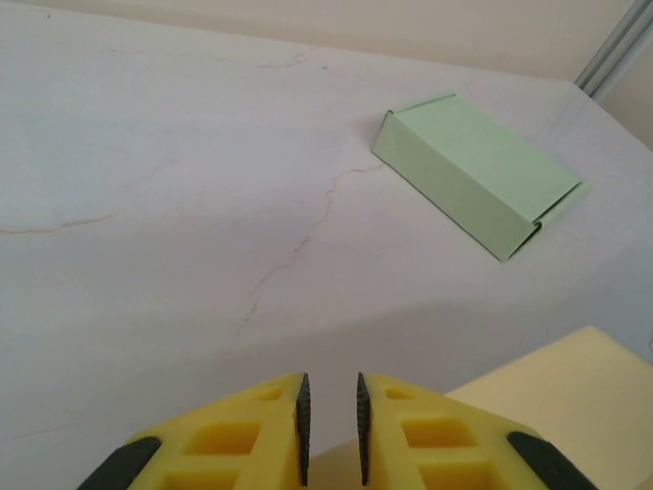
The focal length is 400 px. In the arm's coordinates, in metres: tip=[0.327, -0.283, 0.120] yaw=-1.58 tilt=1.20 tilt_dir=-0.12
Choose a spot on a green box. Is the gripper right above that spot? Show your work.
Green box: pixel (495, 184)
Going straight down, the gripper lands: below the image
Error right in the image ≈ 0.146 m
Error up in the image ≈ 0.199 m
Image right, in the arm's axes = (cos(yaw), sin(yaw)) = (cos(-1.58), sin(-1.58)) = (-0.009, -1.000)
Image up, in the arm's axes = (-sin(yaw), cos(yaw)) = (1.000, -0.009)
Move = error right × image right + error up × image up = 0.146 × (-0.009, -1.000) + 0.199 × (1.000, -0.009) = (0.198, -0.148) m
New position = tip + move = (0.327, -0.283) + (0.198, -0.148) = (0.525, -0.431) m
Length of the move = √(0.198² + (-0.148)²) = 0.247 m
Lined up (within 0.02 m)? 0.247 ≥ 0.02, so no
